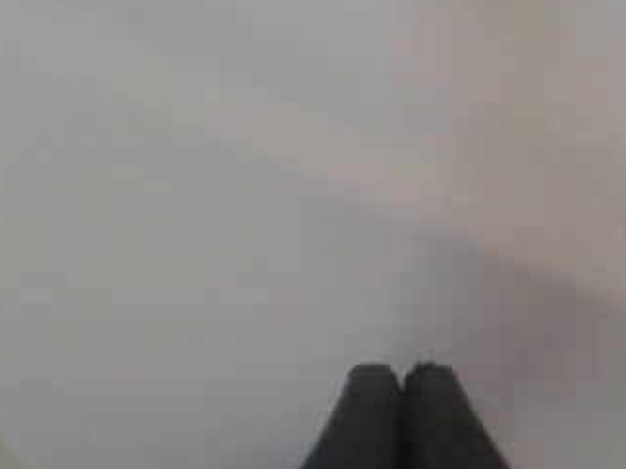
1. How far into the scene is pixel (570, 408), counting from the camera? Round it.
13 cm.
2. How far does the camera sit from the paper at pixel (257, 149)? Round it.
14 cm.
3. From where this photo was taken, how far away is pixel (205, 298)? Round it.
14 cm.
